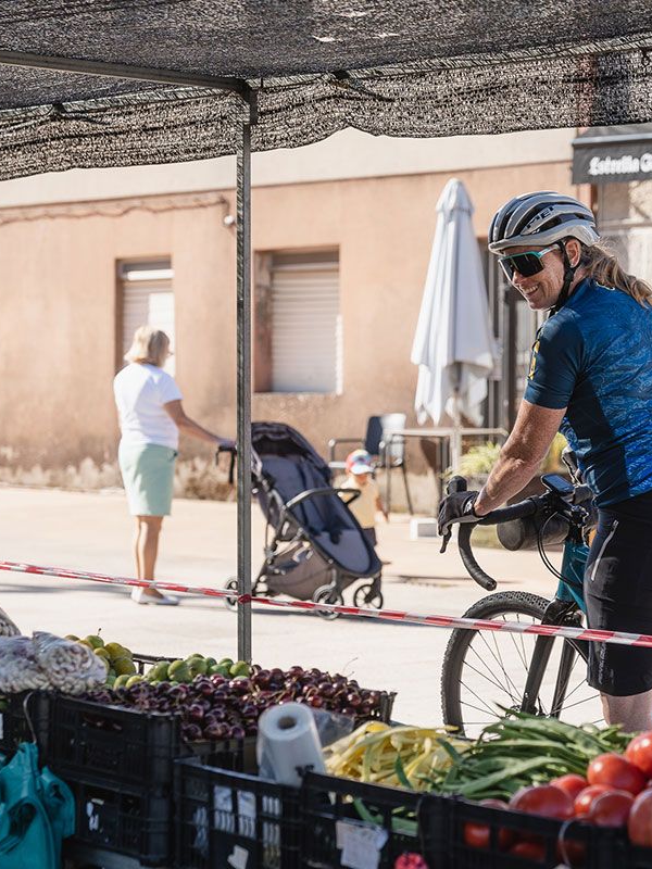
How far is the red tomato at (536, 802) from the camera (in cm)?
327.1
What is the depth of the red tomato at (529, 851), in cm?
320.5
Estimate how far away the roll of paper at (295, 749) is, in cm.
378.5
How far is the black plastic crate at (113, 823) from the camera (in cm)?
407.8
